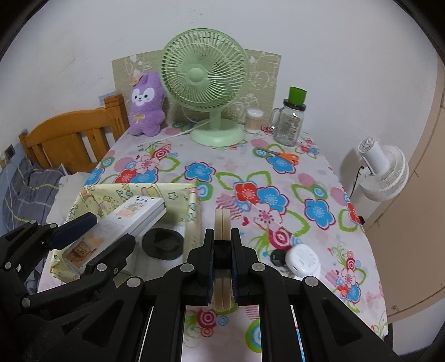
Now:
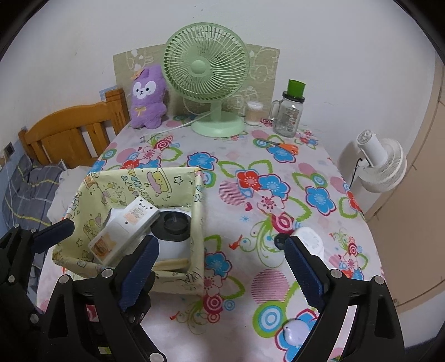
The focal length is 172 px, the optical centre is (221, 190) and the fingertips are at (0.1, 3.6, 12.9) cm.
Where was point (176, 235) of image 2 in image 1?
[167, 253]
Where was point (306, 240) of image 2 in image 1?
[302, 259]
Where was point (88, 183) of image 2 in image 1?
[84, 196]
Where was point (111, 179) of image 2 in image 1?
[106, 193]
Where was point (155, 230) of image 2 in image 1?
[146, 247]
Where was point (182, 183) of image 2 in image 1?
[176, 199]
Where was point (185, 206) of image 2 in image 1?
[180, 221]
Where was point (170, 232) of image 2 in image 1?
[160, 250]
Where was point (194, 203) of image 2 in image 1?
[187, 223]
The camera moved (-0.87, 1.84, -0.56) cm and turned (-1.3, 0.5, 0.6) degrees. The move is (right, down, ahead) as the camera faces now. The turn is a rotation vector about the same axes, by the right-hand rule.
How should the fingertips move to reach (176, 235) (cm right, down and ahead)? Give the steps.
Same point in image 1: (167, 253)
Lens distortion: too large to triangulate
Depth by eye: about 25.3 cm
Right of the camera: about -6.9 cm
Down from the camera: about 6.9 cm
From the fingertips = (right, down, depth) - fingertips = (-6.9, 6.9, 25.3) - (0.1, 3.6, 12.9) = (-7.0, 3.3, 12.4) cm
Between the fingers? no
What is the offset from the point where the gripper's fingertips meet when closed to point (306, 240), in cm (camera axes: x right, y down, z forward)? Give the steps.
Same point in image 1: (302, 259)
Lens distortion: too large to triangulate
Depth by eye: about 21.7 cm
Right of the camera: about 12.3 cm
Down from the camera: about 7.2 cm
From the fingertips = (right, down, depth) - fingertips = (12.3, 7.2, 21.7) - (0.1, 3.6, 12.9) = (12.2, 3.6, 8.8) cm
Between the fingers? no
